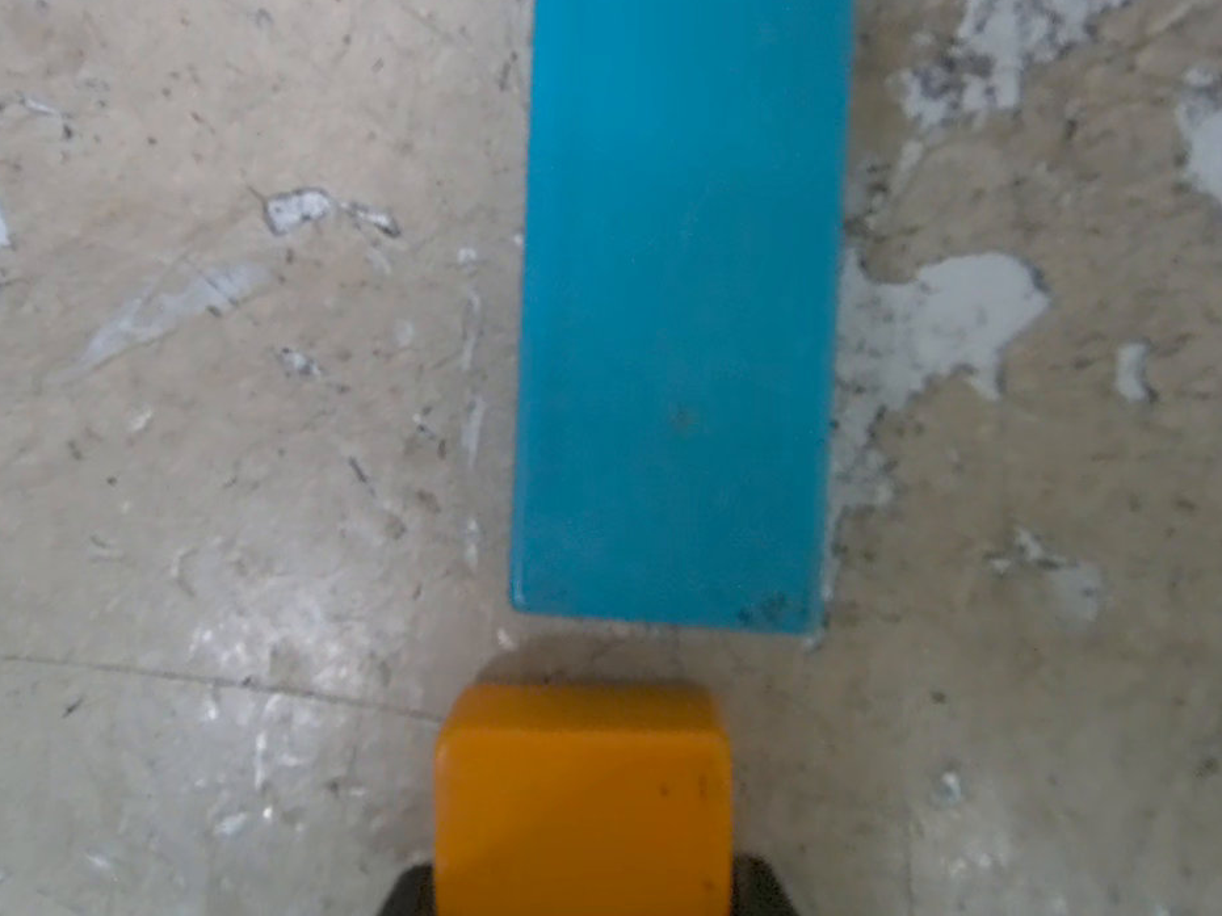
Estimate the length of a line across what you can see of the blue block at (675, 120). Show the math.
True size ≈ 2.8 cm
Edge pixels: (532, 114), (844, 129)
Size in the image = sqrt((844 - 532)^2 + (129 - 114)^2) = 312 px
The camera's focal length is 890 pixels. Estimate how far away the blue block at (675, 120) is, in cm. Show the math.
Distance = focal length * true size / size in the image = 890 * 2.8 / 312 = 8.0 cm
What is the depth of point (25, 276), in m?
0.10
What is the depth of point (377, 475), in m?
0.10
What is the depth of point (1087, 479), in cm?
9.3
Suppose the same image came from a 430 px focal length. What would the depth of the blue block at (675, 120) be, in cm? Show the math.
Distance = focal length * true size / size in the image = 430 * 2.8 / 312 = 3.9 cm
